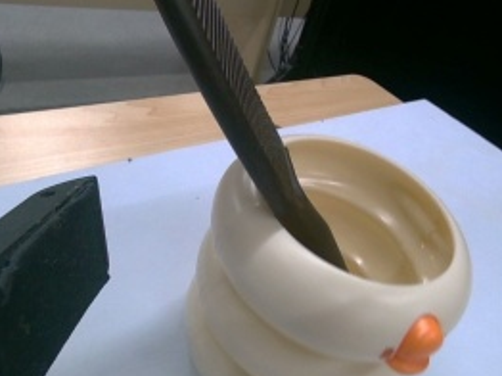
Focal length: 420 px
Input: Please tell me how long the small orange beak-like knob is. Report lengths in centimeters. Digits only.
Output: 2.0
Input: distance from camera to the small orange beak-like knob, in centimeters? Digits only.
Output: 13.0
